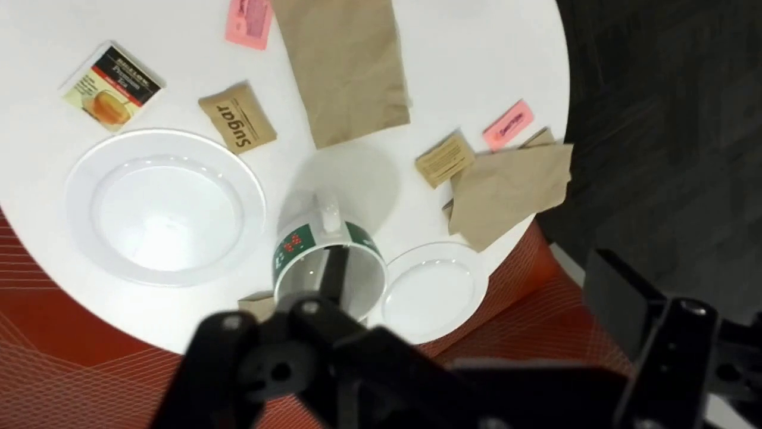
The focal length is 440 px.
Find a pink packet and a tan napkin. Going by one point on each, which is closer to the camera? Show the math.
Pink packet: pixel (503, 130), depth ≈ 51.2 cm
Tan napkin: pixel (340, 31), depth ≈ 40.2 cm
Compare the depths: 40.2 < 51.2
Answer: tan napkin
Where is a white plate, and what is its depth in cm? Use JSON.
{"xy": [165, 197], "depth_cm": 43.5}
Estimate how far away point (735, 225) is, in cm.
202.8
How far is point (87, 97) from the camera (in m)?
0.374
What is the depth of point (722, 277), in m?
2.236
